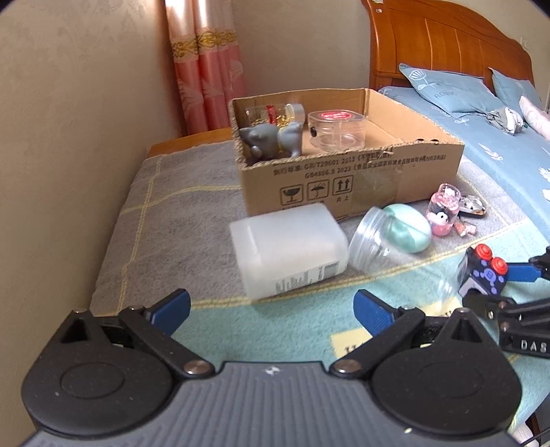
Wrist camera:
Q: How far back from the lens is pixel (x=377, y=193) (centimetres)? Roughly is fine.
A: 24 centimetres or so.
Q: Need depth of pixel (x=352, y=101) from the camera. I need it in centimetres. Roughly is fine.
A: 41 centimetres.
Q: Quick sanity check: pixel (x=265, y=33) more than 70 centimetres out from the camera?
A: Yes.
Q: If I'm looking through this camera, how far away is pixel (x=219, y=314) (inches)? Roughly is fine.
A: About 8 inches.
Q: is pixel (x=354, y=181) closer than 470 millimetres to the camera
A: Yes.
